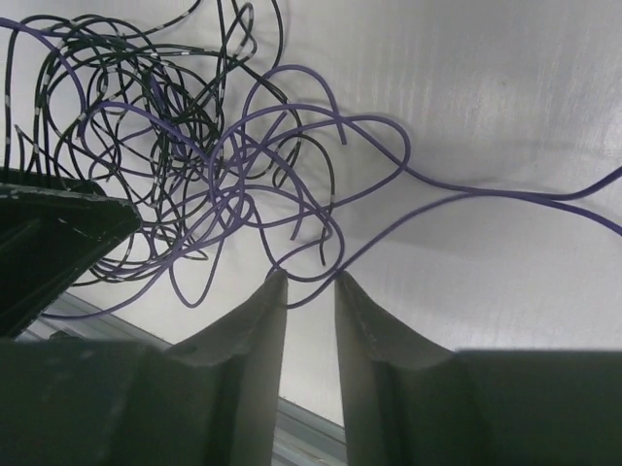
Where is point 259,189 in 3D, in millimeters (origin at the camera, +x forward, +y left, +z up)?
(183, 26, 20)

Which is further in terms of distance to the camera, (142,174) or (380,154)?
(142,174)

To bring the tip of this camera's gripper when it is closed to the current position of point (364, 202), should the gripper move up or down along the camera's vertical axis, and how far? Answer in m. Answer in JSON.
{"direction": "up", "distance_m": 0.030}

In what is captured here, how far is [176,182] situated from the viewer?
20.6 centimetres

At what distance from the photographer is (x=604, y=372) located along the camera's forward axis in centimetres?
3.1

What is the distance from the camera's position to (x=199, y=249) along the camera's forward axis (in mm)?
219

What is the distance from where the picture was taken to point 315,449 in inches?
8.88

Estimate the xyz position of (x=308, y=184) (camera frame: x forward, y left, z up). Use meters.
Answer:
(0.169, 0.002, 0.021)

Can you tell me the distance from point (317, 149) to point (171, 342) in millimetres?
182

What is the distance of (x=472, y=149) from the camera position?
0.436 ft

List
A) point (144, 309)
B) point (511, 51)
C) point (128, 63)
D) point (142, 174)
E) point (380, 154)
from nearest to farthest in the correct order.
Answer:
point (511, 51) → point (380, 154) → point (128, 63) → point (142, 174) → point (144, 309)

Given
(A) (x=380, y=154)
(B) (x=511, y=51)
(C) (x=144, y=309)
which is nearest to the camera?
(B) (x=511, y=51)

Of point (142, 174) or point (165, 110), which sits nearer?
point (165, 110)

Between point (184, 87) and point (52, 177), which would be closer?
point (52, 177)

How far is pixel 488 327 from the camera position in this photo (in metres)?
0.149

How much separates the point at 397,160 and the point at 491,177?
0.034 meters

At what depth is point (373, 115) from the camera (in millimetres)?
146

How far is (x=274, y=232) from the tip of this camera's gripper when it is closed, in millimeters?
45

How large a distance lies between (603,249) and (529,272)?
0.075 ft

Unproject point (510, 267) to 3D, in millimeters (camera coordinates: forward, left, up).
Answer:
(138, -73, -13)

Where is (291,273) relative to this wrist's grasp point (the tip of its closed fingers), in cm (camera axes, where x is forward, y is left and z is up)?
(4.0, 0.9, -0.3)

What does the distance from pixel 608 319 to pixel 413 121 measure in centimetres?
9.6

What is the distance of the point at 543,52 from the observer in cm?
11.5

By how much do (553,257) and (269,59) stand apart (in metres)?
0.134

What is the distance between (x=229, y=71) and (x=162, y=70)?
3.7 cm

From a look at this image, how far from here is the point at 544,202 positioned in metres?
0.127

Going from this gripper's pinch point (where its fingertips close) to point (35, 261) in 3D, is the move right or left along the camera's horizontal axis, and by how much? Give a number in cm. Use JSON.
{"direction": "left", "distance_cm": 9.3}
